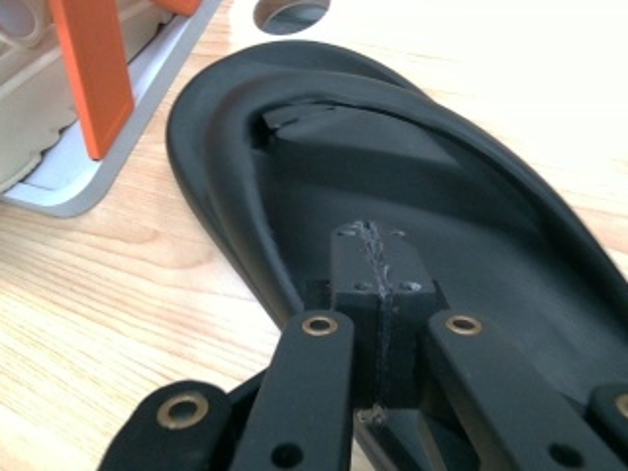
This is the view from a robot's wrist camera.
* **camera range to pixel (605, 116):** 18.2 cm
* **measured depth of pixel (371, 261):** 9.1 cm
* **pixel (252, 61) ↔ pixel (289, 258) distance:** 11.2 cm
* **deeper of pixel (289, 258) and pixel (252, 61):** Pixel (252, 61)
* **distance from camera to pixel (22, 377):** 19.5 cm
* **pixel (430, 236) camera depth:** 17.1 cm
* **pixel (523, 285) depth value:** 15.3 cm
